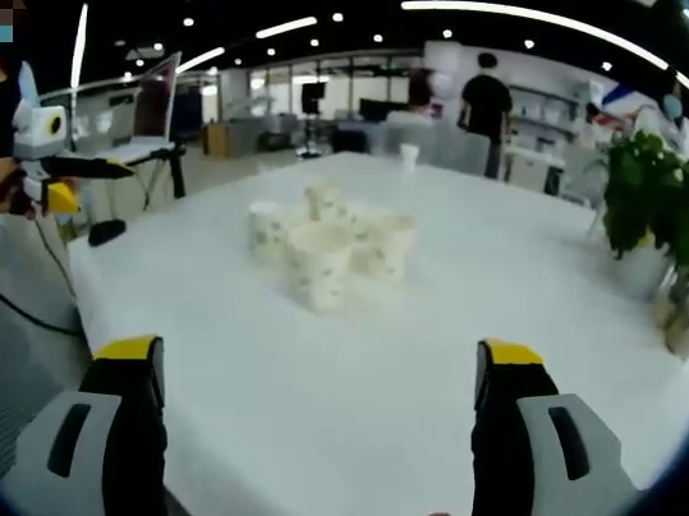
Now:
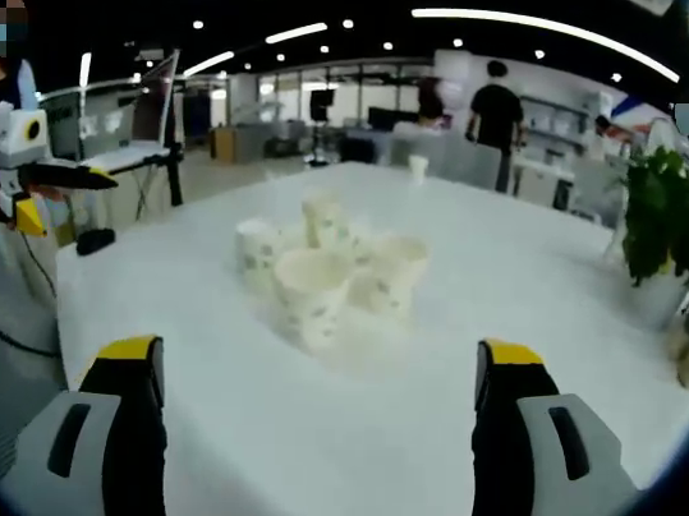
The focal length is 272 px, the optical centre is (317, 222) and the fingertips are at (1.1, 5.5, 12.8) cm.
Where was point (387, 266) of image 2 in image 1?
[384, 237]
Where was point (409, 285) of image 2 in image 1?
[403, 253]
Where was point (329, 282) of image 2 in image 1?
[335, 244]
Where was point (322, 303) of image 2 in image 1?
[330, 265]
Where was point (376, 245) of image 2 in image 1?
[373, 220]
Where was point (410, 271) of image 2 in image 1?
[404, 240]
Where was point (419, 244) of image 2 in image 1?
[412, 220]
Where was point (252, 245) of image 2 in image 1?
[263, 223]
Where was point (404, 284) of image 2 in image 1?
[398, 252]
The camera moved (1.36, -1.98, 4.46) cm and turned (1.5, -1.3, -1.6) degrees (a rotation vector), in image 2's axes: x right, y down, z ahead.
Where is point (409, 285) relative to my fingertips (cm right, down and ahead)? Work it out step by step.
Match in image 1: (403, 253)
Lens distortion: too large to triangulate
Depth ≈ 28.0 cm
Right of the camera ≈ 10.1 cm
Down from the camera ≈ 6.9 cm
Offset = (right, down, depth) - fingertips = (10.1, 6.9, 28.0) - (1.1, 5.5, 12.8) = (9.0, 1.4, 15.2) cm
Between the fingers? no
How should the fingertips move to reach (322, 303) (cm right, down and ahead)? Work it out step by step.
Match in image 1: (330, 265)
Lens distortion: too large to triangulate
Depth ≈ 22.8 cm
Right of the camera ≈ 0.5 cm
Down from the camera ≈ 7.0 cm
Offset = (right, down, depth) - fingertips = (0.5, 7.0, 22.8) - (1.1, 5.5, 12.8) = (-0.6, 1.5, 10.0) cm
Between the fingers? no
